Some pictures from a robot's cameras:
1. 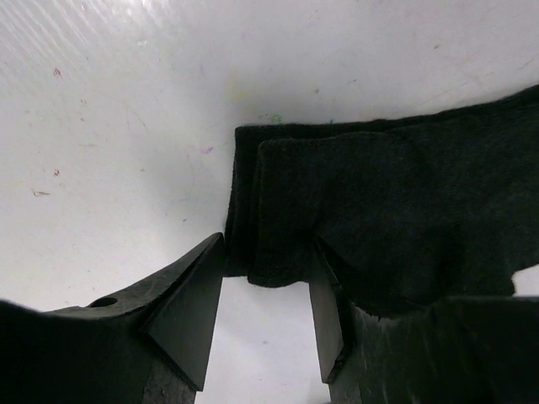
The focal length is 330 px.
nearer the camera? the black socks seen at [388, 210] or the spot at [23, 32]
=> spot at [23, 32]
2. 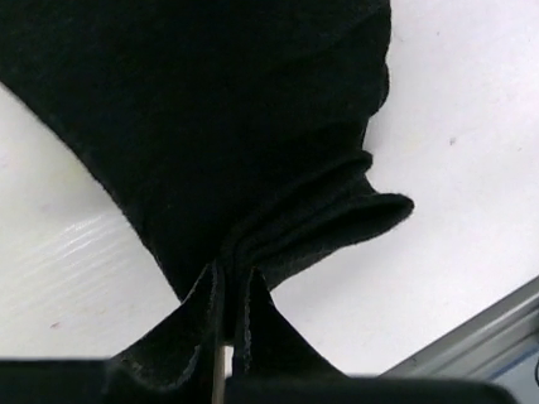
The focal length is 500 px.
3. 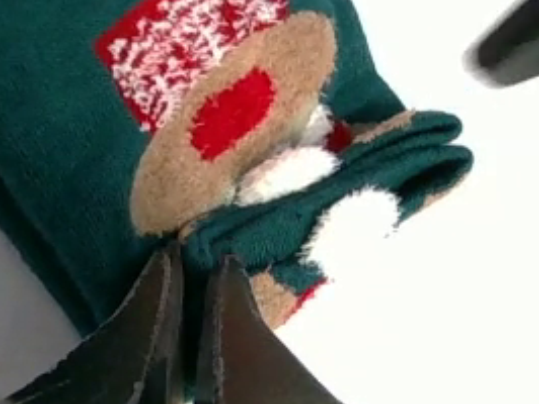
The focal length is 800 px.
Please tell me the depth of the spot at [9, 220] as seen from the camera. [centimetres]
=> 13
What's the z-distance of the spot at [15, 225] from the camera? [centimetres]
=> 13
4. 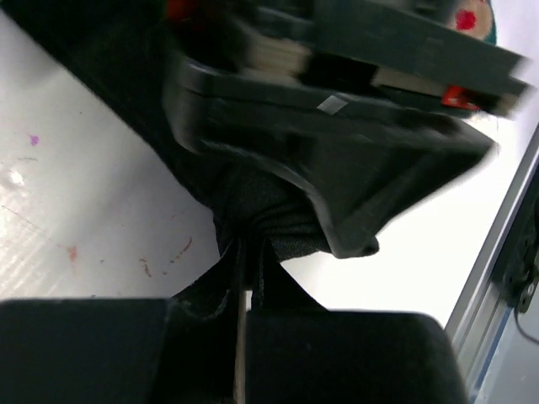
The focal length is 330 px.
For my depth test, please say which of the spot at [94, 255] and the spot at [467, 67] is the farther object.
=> spot at [94, 255]
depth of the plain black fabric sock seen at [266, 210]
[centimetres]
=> 14
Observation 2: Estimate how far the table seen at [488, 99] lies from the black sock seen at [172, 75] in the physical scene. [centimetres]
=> 14
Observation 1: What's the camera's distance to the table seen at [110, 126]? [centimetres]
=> 13
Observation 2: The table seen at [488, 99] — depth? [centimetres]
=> 21
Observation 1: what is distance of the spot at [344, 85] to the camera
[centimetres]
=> 12
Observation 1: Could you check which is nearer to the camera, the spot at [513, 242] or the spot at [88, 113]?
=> spot at [88, 113]
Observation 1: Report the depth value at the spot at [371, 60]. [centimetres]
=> 11
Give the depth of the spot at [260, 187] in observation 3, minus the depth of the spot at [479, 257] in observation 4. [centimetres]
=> -13
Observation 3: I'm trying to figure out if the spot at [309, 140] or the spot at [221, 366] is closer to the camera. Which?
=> spot at [221, 366]
